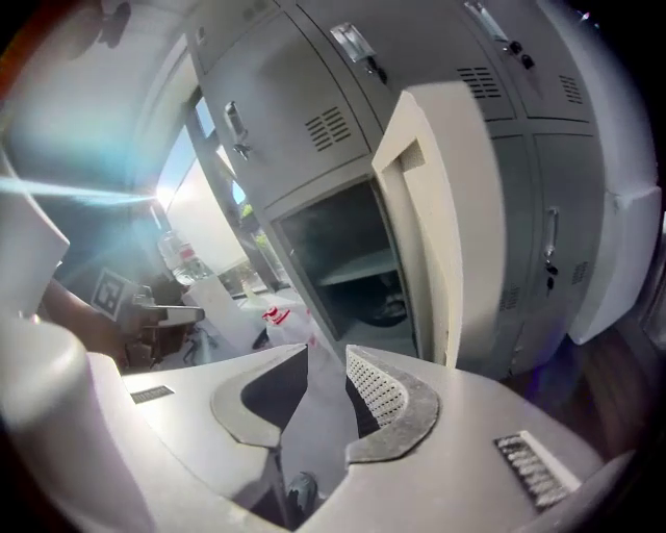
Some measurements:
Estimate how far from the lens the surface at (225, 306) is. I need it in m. It's about 1.15 m away.
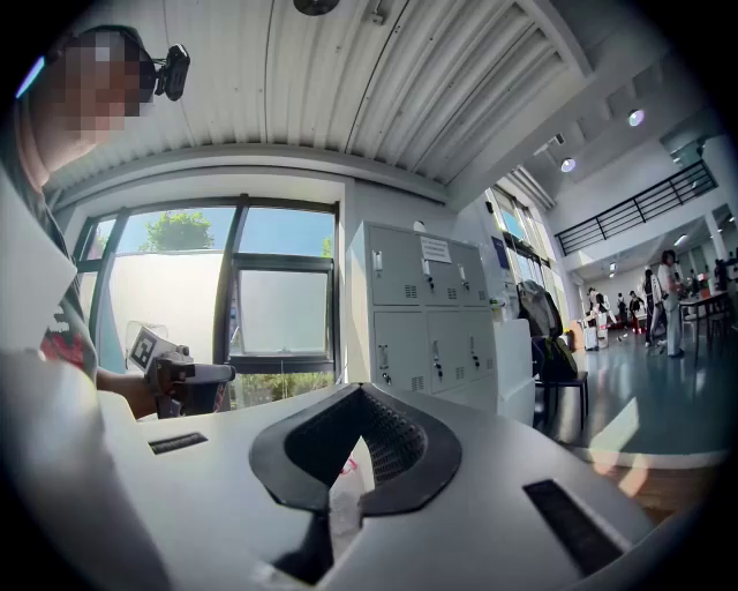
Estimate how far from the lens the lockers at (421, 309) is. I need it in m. It's about 0.85 m away.
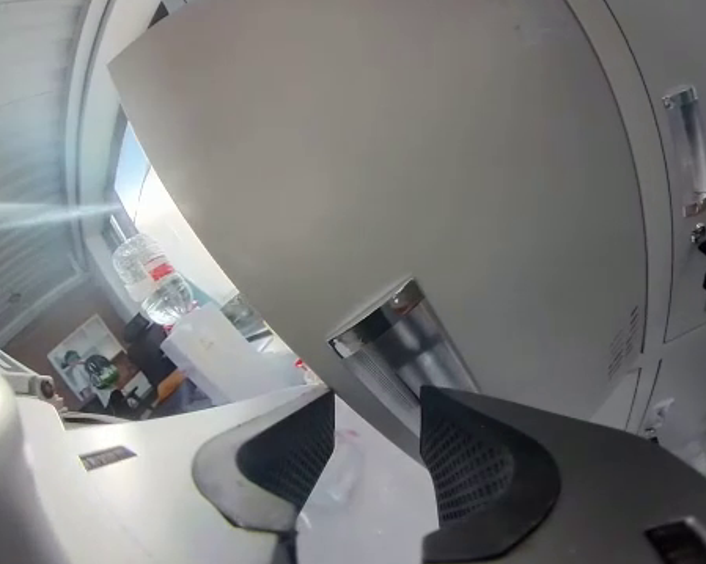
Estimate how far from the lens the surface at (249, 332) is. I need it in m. It's about 2.00 m away.
